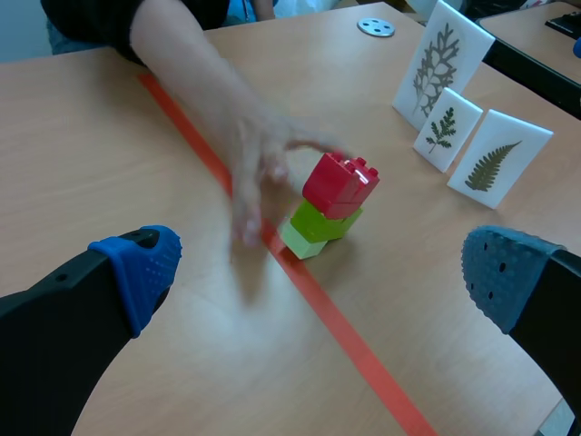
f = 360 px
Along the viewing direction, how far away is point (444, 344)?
31.7 cm.
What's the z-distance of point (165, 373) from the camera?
27.2 cm.
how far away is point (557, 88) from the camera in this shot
68.9 cm.
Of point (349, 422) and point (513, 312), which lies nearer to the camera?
Point (513, 312).
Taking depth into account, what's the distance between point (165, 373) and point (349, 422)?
14.5 cm.
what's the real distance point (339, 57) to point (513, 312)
60.8 cm.
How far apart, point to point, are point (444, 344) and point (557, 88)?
65.1 cm.
